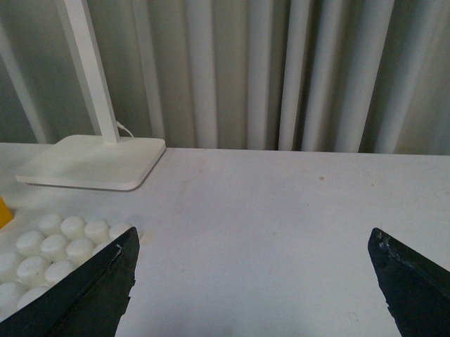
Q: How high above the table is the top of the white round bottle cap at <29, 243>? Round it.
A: 0.03 metres
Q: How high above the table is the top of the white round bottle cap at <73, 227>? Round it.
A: 0.03 metres
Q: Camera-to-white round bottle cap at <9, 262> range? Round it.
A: 0.27 metres
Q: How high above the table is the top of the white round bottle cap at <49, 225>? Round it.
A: 0.03 metres
